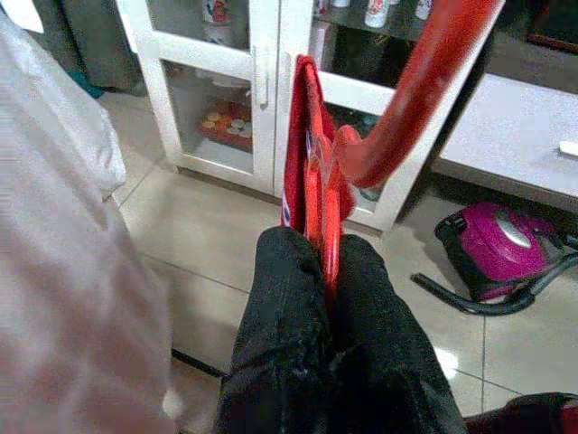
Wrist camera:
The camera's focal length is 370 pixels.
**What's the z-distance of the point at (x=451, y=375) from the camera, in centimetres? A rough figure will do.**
About 86cm

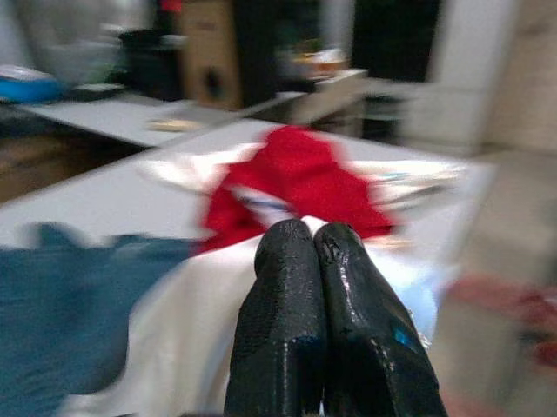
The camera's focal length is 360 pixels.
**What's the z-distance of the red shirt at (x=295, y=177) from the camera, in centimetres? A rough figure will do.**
About 48cm

